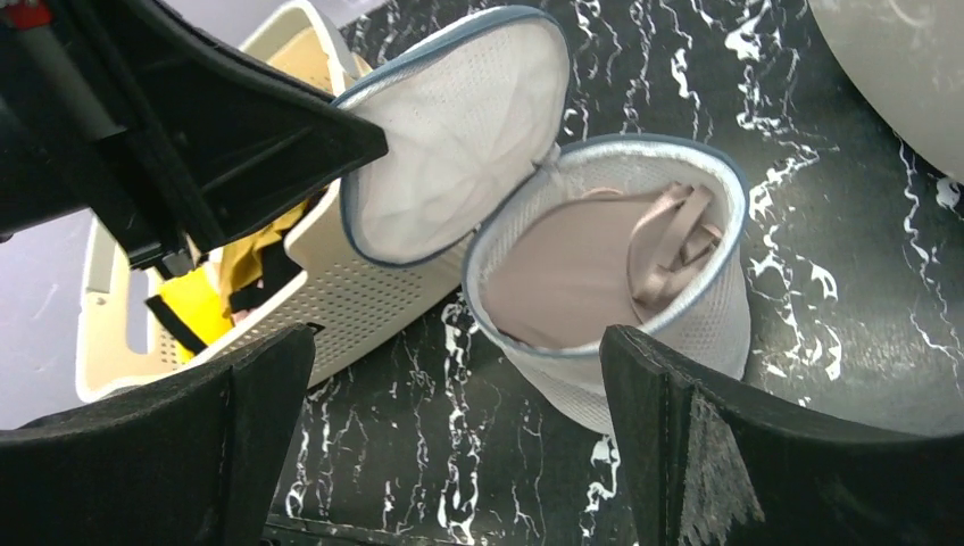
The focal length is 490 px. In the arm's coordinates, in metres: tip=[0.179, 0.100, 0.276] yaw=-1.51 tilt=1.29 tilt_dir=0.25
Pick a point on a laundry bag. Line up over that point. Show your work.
Laundry bag: at (463, 101)
Where the gripper would land: (664, 407)
Gap right in the picture ≈ -0.019 m
Gap up in the picture ≈ 0.118 m
Picture right, in the arm's axes = (cos(yaw), sin(yaw)) = (cos(-1.51), sin(-1.51)) = (0.061, -0.998)
Picture up, in the arm's axes = (-sin(yaw), cos(yaw)) = (0.998, 0.061)
Move = gap right × picture right + gap up × picture up = -0.019 × (0.061, -0.998) + 0.118 × (0.998, 0.061) = (0.117, 0.026) m
Target = tip + move = (0.179, 0.100) + (0.117, 0.026) = (0.296, 0.126) m
Distance to move = √(0.117² + 0.026²) = 0.120 m
Already lined up (within 0.02 m)? 0.120 ≥ 0.02, so no
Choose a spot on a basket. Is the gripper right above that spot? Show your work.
Basket: at (356, 298)
Where the gripper would land: (664, 407)
Gap right in the picture ≈ -0.223 m
Gap up in the picture ≈ 0.099 m
Picture right, in the arm's axes = (cos(yaw), sin(yaw)) = (cos(-1.51), sin(-1.51)) = (0.061, -0.998)
Picture up, in the arm's axes = (-sin(yaw), cos(yaw)) = (0.998, 0.061)
Move = gap right × picture right + gap up × picture up = -0.223 × (0.061, -0.998) + 0.099 × (0.998, 0.061) = (0.085, 0.229) m
Target = tip + move = (0.179, 0.100) + (0.085, 0.229) = (0.264, 0.329) m
Distance to move = √(0.085² + 0.229²) = 0.244 m
Lined up (within 0.02 m)? 0.244 ≥ 0.02, so no
